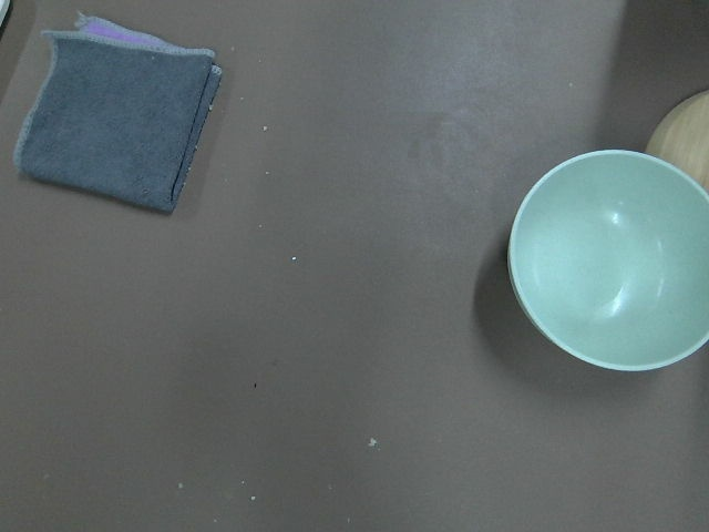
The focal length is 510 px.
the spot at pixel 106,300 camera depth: 36.9 centimetres
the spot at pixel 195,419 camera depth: 35.4 centimetres
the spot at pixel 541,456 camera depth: 34.4 centimetres
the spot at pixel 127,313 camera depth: 36.7 centimetres
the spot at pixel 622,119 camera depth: 37.8 centimetres
